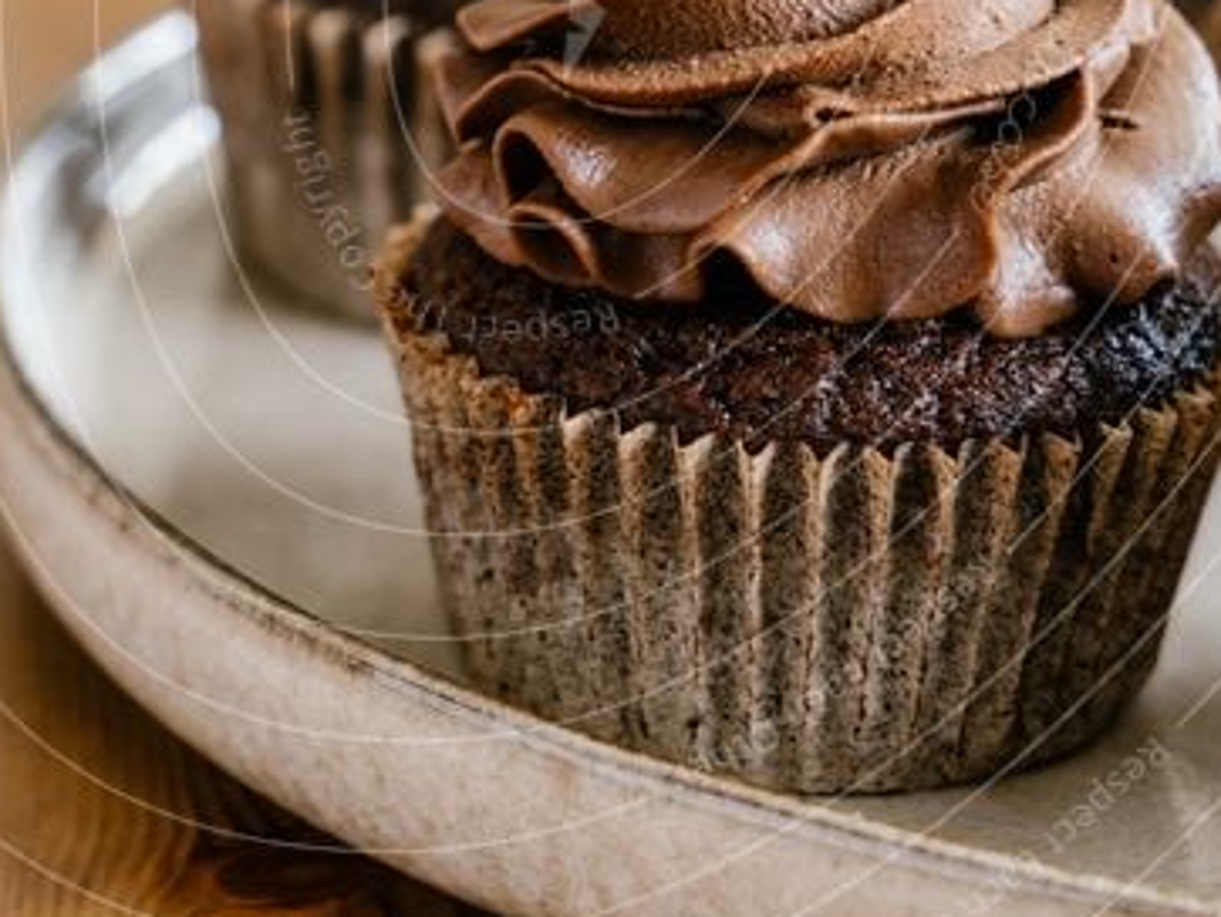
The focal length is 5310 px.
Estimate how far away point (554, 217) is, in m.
0.43
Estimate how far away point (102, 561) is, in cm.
44.2
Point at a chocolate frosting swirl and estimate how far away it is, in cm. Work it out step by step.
Location: (838, 85)
Endpoints: (446, 65), (1215, 112)
Apparent size = sqrt((1215 - 446)**2 + (112 - 65)**2) = 770 px
Real size ~ 6.3 cm
Distance = focal length * real size / apparent size = 5310 * 6.3 / 770 = 43.4 cm
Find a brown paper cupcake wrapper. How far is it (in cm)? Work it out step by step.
Location: (801, 578)
Endpoints: (436, 544), (1165, 605)
Apparent size = sqrt((1165 - 436)**2 + (605 - 544)**2) = 732 px
Real size ~ 6.0 cm
Distance = focal length * real size / apparent size = 5310 * 6.0 / 732 = 43.5 cm
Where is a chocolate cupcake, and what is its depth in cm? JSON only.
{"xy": [821, 311], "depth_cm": 42.6}
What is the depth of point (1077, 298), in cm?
43.4
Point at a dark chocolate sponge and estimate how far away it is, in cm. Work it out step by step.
Location: (817, 359)
Endpoints: (413, 318), (1209, 372)
Apparent size = sqrt((1209 - 413)**2 + (372 - 318)**2) = 798 px
Real size ~ 6.5 cm
Distance = focal length * real size / apparent size = 5310 * 6.5 / 798 = 43.3 cm
